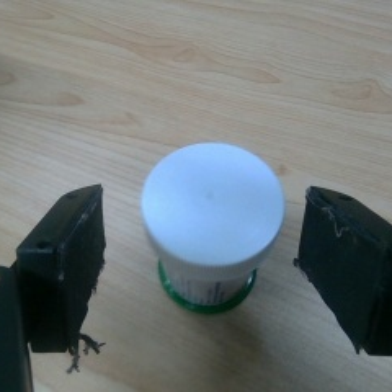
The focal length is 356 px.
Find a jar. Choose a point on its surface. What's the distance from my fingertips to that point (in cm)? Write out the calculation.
Where the fingertips would meet: at (195, 223), depth ≈ 11.2 cm
Jar: at (209, 224), depth ≈ 9.5 cm
Forward = object depth − fingertip depth = 9.5 − 11.2 = -1.7 cm
Right of the fingertips ≈ 0.3 cm
Down from the fingertips ≈ -0.1 cm
Total distance = √(forward² + right² + down²) = √((-1.7)² + 0.3² + (-0.1)²) = 1.7 cm
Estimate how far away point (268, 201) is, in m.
0.10
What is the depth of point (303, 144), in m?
0.17
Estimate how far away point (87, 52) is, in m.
0.22
